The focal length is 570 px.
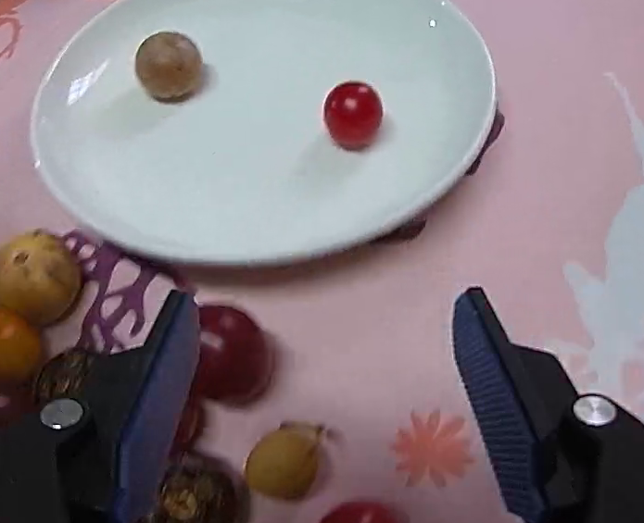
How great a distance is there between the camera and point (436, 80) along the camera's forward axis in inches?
12.14

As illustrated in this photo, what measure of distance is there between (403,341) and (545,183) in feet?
0.379

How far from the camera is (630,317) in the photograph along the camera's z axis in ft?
0.768

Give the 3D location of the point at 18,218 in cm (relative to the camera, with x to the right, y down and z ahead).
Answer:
(-16.8, -1.8, 28.3)

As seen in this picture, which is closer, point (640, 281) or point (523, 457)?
point (523, 457)

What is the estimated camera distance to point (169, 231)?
0.875 feet

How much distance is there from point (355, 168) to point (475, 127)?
0.210 ft

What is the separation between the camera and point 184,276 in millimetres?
261

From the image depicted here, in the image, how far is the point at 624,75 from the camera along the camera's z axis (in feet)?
1.035

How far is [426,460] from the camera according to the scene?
0.212 m

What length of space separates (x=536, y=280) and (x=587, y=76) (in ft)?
0.511

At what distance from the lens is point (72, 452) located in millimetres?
76

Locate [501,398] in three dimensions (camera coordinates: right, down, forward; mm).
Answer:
(30, 24, 92)

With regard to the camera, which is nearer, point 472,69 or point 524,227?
point 524,227

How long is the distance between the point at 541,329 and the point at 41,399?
212mm

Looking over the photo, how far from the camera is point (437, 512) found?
20.0 cm

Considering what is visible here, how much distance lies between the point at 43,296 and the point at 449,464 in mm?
183

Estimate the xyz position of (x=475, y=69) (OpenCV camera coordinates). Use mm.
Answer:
(84, -103, 290)

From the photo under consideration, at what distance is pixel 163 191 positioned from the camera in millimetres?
283

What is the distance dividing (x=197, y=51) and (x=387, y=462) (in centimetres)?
24.9

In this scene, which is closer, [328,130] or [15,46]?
[328,130]

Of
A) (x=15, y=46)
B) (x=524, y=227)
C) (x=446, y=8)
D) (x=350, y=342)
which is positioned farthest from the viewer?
(x=15, y=46)

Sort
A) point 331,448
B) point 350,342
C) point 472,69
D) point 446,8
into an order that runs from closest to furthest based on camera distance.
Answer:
1. point 331,448
2. point 350,342
3. point 472,69
4. point 446,8
